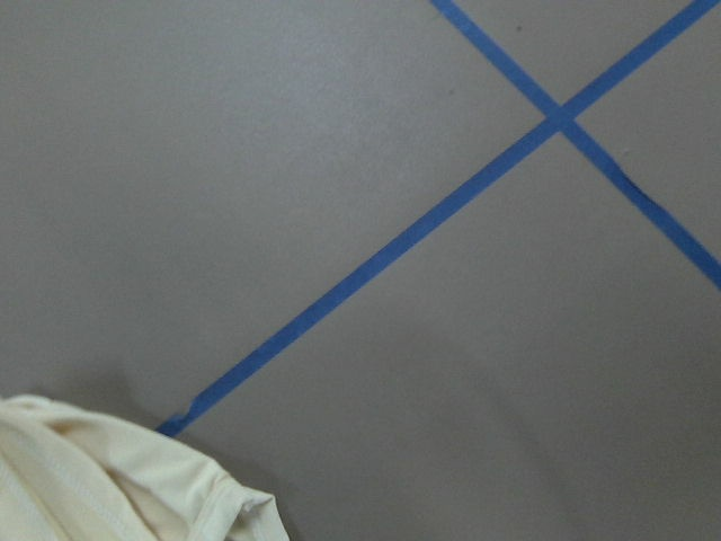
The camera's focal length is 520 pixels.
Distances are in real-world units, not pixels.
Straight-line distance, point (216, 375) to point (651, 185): 0.253 m.
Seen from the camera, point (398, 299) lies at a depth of 0.279 m.
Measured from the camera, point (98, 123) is 0.327 m away.
